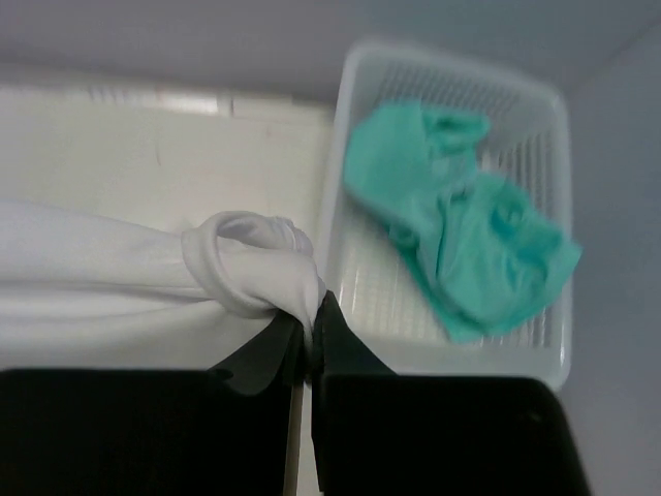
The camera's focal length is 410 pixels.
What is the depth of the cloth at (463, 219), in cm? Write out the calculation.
Physical size: about 26.9 cm
Edge pixels: (384, 106), (531, 316)
Apparent size = sqrt((531 - 384)^2 + (316 - 106)^2) = 256 px
Depth = focal length * physical size / apparent size = 410 * 26.9 / 256 = 43.1 cm
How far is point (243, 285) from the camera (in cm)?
13.7
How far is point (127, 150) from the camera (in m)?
0.46
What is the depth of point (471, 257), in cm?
40.5
